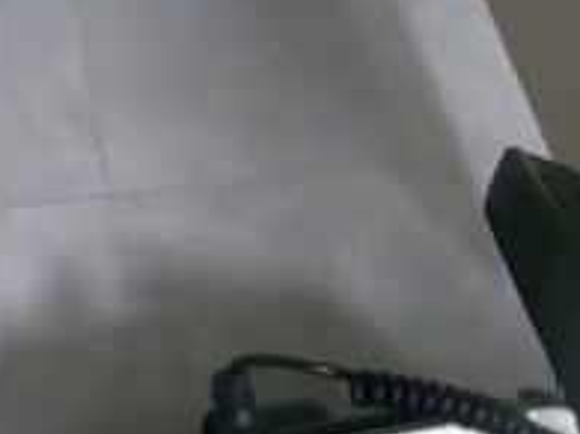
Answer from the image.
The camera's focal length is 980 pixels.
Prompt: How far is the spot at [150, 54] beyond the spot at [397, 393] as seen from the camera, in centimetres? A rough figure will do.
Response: 21 centimeters.

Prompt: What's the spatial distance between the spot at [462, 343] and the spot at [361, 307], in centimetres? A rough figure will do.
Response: 9 centimeters.

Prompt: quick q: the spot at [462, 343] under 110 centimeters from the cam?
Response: Yes.

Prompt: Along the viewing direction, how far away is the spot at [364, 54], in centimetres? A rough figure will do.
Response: 86 centimeters.

